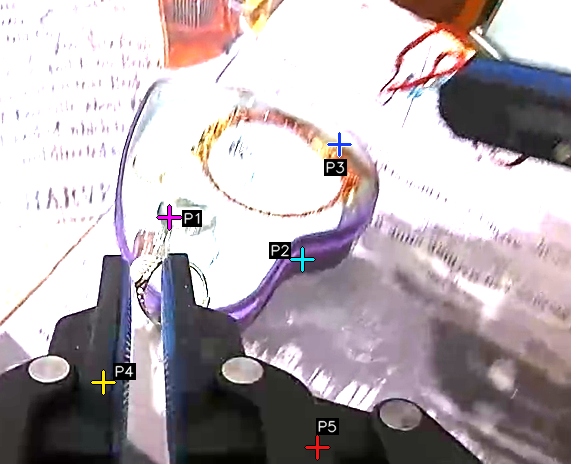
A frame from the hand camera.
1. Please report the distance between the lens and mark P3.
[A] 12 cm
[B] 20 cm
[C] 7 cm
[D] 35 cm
B
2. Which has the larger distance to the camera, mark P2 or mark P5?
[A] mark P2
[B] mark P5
A
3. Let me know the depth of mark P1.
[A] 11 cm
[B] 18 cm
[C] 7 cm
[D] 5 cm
B
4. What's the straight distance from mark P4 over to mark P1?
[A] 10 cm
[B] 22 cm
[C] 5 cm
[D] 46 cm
A
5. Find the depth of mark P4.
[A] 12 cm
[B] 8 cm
B
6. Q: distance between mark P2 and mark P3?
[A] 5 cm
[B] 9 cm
A
